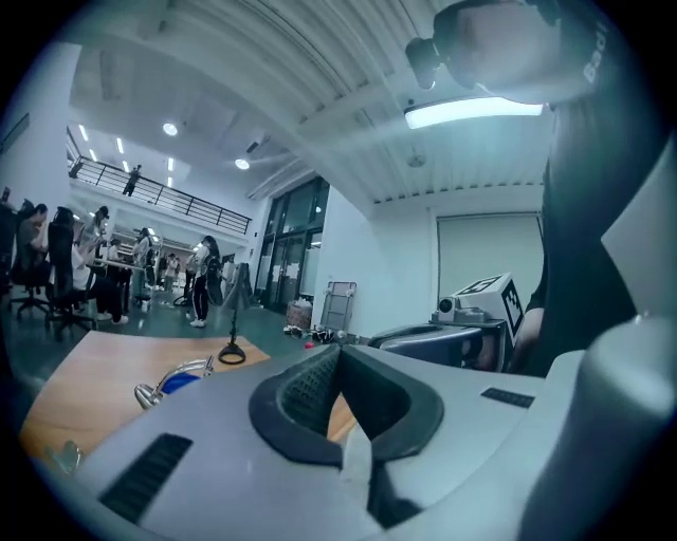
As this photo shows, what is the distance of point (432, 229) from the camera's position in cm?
231.5

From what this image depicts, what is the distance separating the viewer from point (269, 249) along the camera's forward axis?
5.136m

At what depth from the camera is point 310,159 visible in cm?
160.3

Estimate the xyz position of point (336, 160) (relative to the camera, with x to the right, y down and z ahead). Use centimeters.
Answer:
(-2.5, -137.8, 180.2)

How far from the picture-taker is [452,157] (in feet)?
4.813

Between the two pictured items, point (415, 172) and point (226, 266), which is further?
point (226, 266)

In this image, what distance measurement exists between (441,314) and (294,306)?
11.190 feet

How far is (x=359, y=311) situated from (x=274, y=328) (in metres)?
1.718

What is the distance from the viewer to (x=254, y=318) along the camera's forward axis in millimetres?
3358

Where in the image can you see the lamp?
[170, 381]

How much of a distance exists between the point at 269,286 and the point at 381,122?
4.842 meters

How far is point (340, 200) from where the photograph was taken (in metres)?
3.417

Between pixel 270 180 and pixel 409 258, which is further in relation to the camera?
pixel 270 180

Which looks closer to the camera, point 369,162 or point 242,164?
point 369,162

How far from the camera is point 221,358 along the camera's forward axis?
0.613 meters

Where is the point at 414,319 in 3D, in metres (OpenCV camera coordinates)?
(1.124, 0.773, 2.195)

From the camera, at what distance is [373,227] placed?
284.8 cm

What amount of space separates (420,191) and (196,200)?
659.5 centimetres
